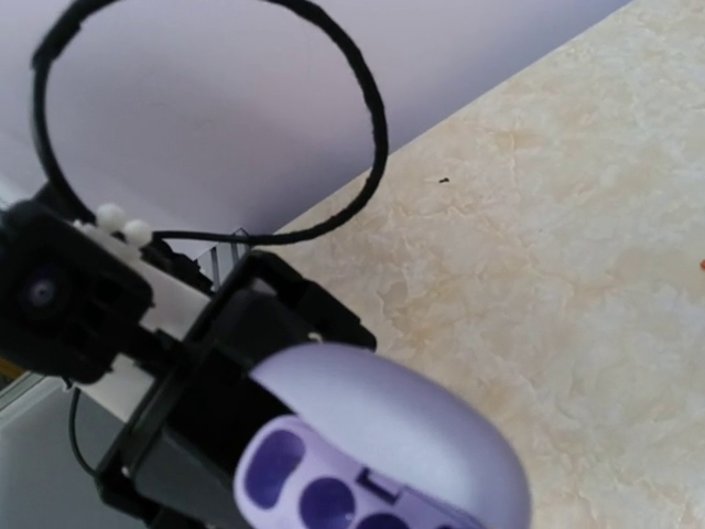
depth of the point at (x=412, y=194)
Approximately 21.8 in.
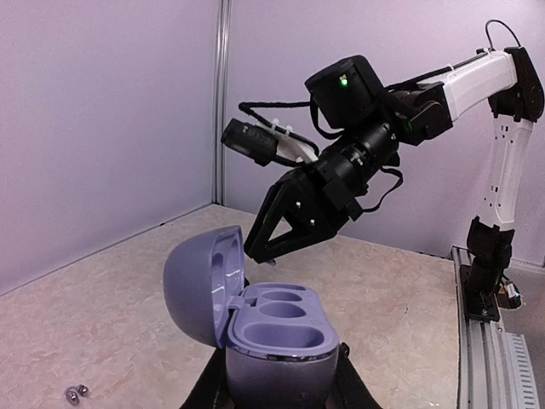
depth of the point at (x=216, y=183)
Approximately 38.7 in.
